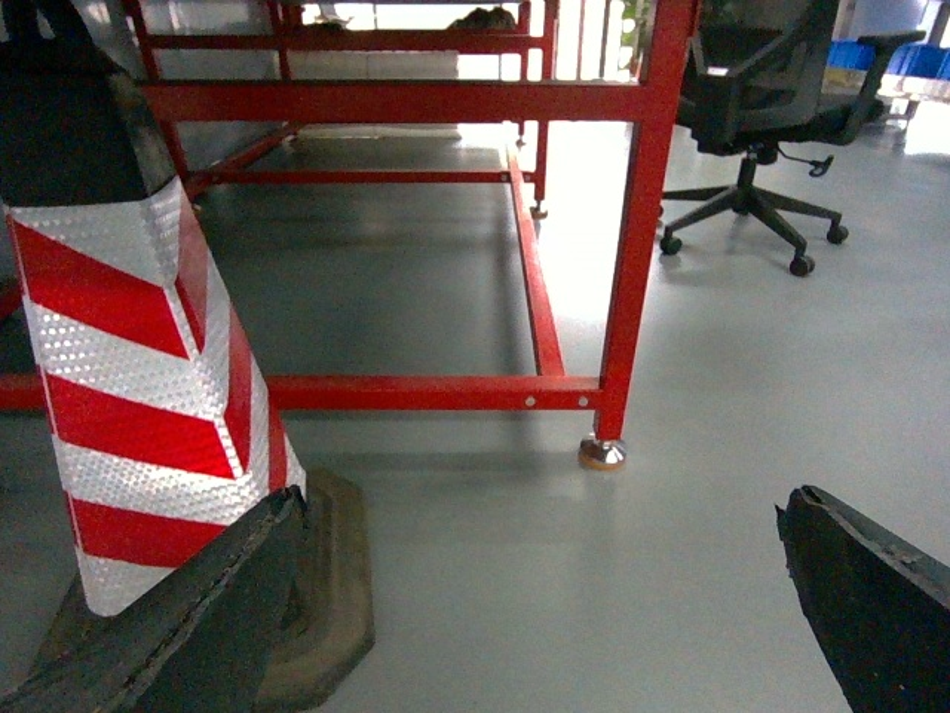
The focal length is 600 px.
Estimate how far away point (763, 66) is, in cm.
142.6
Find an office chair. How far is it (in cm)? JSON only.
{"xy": [757, 89], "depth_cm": 145.8}
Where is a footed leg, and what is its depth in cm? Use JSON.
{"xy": [601, 450], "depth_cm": 95.3}
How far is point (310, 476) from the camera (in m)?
0.910
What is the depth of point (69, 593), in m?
0.723
